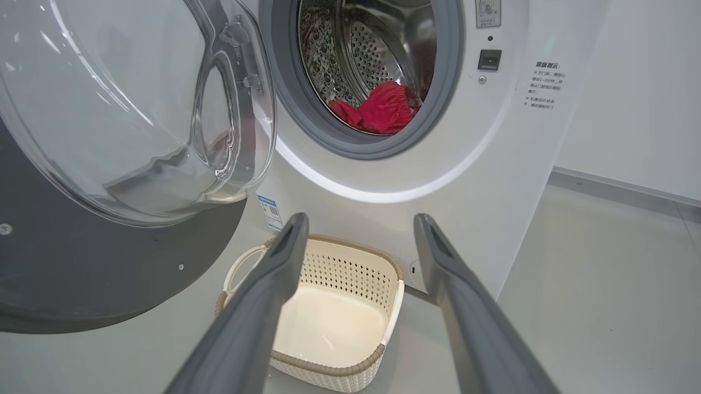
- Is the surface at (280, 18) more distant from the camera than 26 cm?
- yes
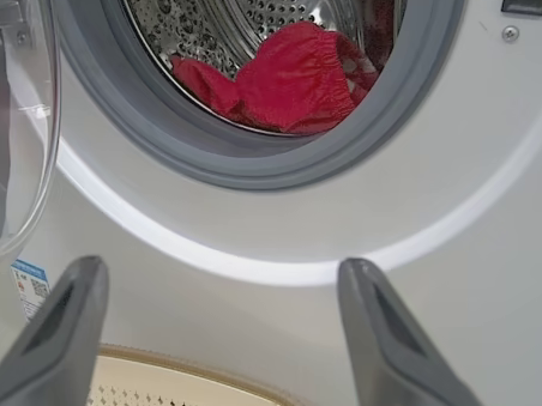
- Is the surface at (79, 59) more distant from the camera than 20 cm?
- yes
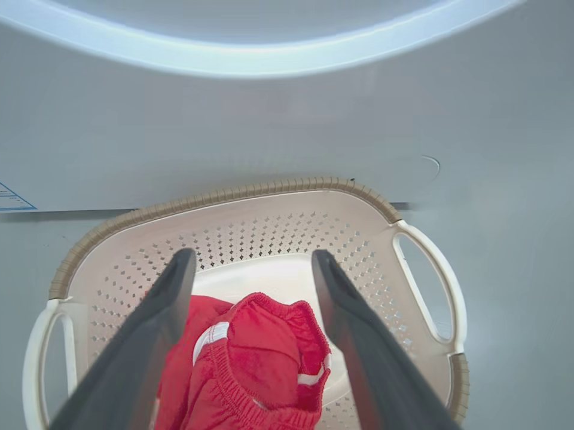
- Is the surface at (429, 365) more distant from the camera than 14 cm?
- yes
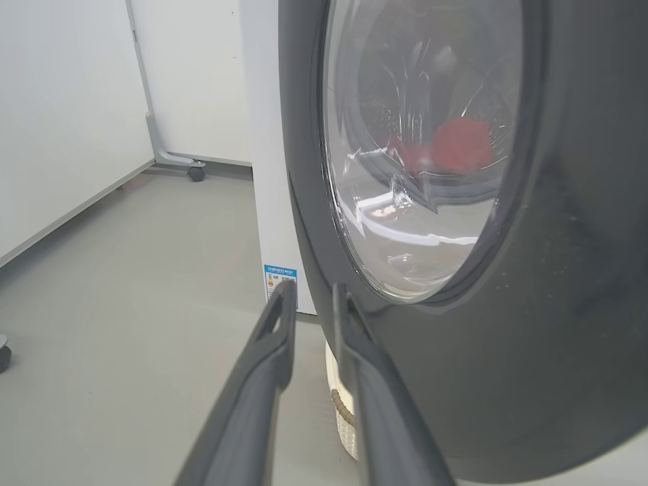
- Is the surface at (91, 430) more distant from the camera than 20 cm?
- yes
